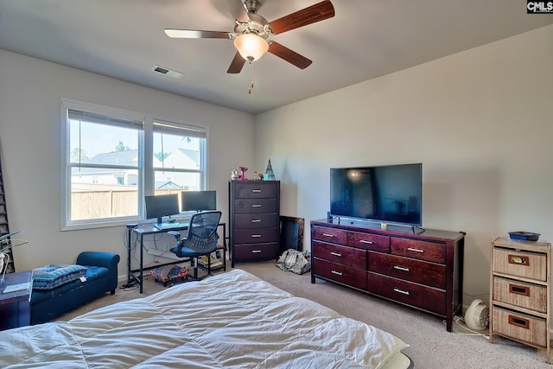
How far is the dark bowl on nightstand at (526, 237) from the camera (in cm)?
216.0
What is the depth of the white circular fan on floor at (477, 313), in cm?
239.5
